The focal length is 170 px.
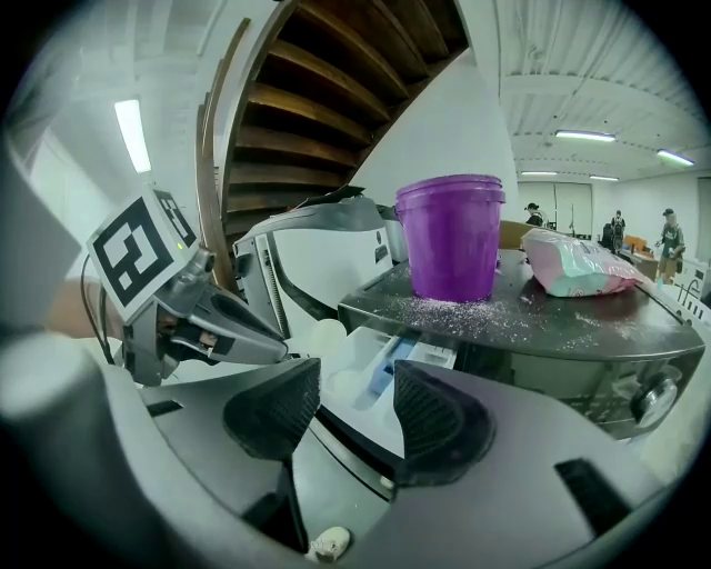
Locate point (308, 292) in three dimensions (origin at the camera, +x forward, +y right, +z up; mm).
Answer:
(545, -158, -46)

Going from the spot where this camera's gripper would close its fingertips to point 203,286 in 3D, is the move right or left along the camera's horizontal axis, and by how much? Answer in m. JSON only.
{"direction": "left", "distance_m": 0.137}

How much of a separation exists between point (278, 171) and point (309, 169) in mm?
332

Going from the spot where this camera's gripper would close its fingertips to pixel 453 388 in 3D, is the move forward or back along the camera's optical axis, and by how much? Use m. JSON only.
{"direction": "back", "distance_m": 0.052}

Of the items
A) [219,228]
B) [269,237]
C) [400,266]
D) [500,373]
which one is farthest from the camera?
[219,228]

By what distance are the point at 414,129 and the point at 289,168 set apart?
1160 millimetres

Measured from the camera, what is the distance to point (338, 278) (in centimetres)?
52.1

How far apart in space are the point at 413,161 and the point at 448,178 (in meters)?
1.52

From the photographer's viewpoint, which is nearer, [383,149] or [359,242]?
[359,242]

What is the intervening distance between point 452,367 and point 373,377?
98 mm

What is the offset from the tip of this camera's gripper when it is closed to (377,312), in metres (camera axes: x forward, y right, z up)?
(0.123, 0.037, 0.006)

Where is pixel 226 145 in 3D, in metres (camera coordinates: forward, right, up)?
(0.698, -0.785, 0.812)

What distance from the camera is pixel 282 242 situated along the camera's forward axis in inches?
20.56

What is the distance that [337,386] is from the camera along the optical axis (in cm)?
19.1

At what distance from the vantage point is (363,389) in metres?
0.18

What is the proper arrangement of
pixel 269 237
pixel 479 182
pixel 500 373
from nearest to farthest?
pixel 500 373, pixel 479 182, pixel 269 237

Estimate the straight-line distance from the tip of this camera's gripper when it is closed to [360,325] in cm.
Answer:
17.1

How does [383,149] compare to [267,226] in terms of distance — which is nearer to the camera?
[267,226]

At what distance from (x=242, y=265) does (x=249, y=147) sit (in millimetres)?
803

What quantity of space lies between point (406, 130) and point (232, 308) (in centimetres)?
182.7

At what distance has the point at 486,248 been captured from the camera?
18.7 cm

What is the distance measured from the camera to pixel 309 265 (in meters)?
0.52

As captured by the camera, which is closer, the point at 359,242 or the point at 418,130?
the point at 359,242

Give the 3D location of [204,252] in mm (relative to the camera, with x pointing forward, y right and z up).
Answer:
(126, -142, 25)

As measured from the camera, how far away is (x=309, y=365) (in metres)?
0.09

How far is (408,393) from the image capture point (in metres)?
0.08

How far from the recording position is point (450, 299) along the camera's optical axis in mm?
222
